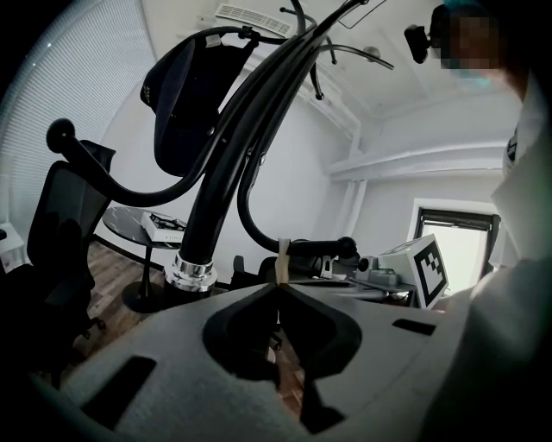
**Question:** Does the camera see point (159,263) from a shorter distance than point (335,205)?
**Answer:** yes

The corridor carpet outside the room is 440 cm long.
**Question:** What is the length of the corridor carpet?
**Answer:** The corridor carpet is 440 cm long.

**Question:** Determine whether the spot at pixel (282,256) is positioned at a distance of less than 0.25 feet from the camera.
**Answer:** no

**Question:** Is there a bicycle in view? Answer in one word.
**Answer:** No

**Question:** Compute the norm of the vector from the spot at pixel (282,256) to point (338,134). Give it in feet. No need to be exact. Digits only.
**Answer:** 8

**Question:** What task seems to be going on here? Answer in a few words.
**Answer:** Handling a coat rack

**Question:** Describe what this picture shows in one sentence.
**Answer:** A fisheye view from a gripper shows a black coat stand with a dark cap hanging on it in a white-walled room, with office chairs, a small round table and a person at the right.

